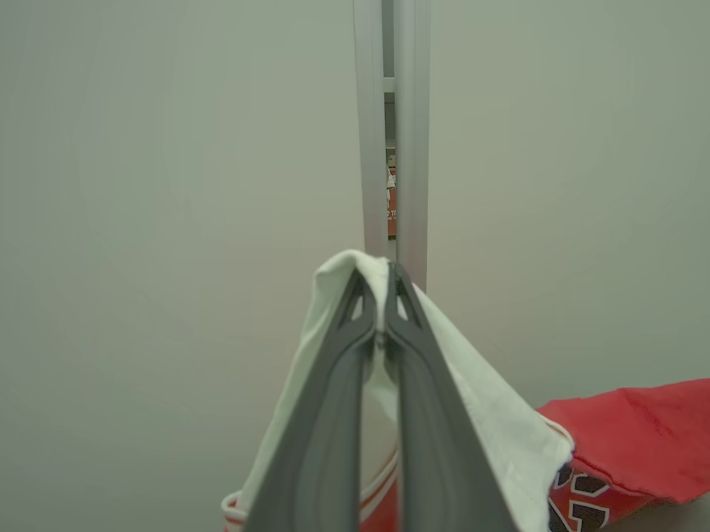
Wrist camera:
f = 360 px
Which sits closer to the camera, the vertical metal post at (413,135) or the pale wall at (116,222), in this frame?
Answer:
The pale wall.
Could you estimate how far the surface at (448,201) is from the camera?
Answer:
44.3cm.
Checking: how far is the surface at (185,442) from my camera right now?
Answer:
42.4cm.
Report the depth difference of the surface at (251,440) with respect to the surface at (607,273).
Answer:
-11.2cm.
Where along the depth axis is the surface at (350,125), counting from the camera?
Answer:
37.3cm.
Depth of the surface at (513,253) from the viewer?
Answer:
49.4cm.
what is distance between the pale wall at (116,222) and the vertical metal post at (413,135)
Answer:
31.8cm.
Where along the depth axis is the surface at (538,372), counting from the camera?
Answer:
57.2cm.
